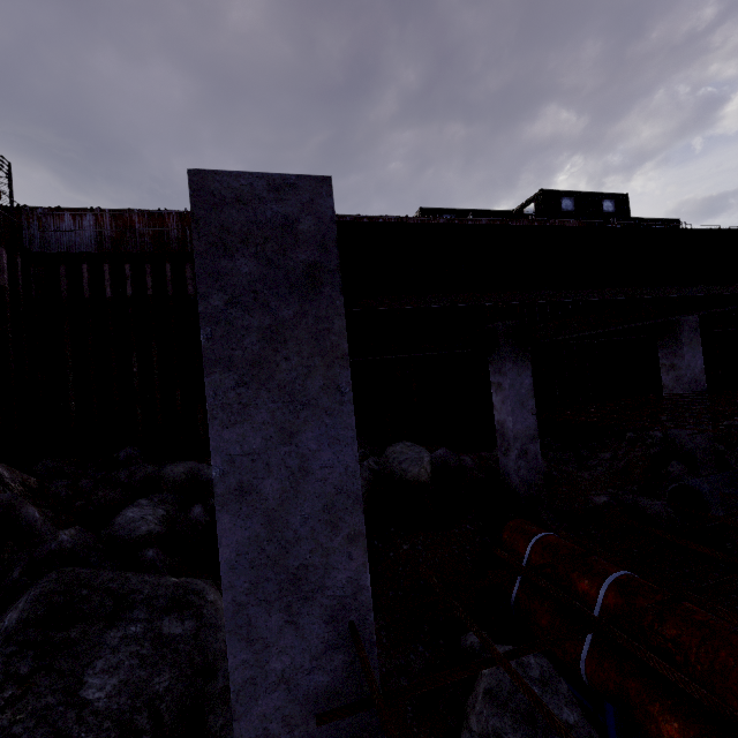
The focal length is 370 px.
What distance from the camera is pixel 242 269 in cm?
156

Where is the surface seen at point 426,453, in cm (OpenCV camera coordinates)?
(127, 189, 821)

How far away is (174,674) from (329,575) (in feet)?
12.5

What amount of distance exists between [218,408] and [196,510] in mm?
6320

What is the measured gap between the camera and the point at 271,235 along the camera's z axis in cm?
160

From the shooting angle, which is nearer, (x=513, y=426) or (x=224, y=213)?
(x=224, y=213)

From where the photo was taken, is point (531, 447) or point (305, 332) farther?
point (531, 447)

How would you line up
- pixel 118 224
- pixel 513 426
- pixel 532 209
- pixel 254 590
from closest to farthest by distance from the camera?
pixel 254 590 → pixel 513 426 → pixel 118 224 → pixel 532 209

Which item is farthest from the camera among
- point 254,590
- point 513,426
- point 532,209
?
point 532,209

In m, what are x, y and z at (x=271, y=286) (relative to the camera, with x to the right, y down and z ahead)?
(-0.42, -0.35, 1.59)

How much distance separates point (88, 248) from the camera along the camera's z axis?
12000mm

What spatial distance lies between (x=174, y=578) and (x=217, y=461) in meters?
4.80

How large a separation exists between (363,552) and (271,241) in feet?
4.66

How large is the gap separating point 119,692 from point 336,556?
147 inches

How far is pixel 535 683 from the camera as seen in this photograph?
12.3 ft

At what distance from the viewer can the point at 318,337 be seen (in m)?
1.63

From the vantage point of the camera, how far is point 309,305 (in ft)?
5.33

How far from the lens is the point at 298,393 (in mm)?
1591

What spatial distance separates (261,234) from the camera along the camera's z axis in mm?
1586

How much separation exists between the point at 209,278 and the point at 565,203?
77.7 ft

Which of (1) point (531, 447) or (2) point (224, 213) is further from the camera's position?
(1) point (531, 447)

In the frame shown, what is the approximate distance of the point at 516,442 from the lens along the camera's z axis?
7605 mm

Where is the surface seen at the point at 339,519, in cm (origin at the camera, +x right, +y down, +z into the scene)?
(-13, 66, 161)
